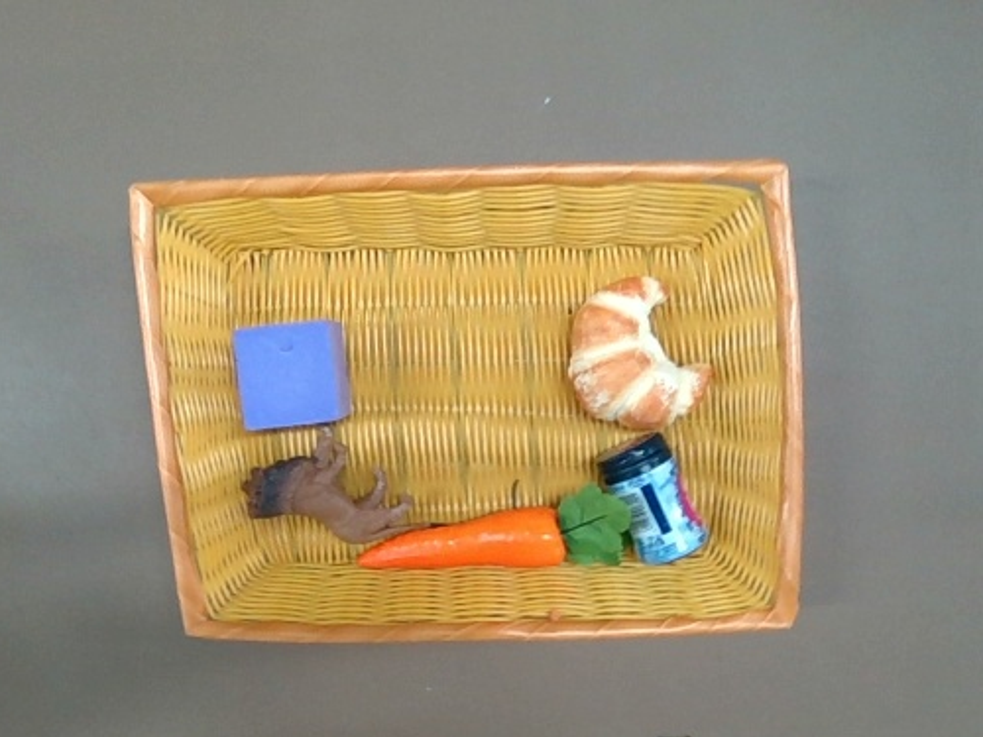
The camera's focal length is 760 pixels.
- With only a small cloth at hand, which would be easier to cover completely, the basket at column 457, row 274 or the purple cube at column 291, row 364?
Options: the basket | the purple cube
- the purple cube
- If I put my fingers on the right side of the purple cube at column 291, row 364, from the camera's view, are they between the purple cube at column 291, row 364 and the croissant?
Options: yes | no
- yes
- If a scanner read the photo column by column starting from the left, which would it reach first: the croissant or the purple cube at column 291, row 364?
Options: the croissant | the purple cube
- the purple cube
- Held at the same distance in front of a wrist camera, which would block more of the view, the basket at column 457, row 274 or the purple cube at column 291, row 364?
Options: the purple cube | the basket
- the basket
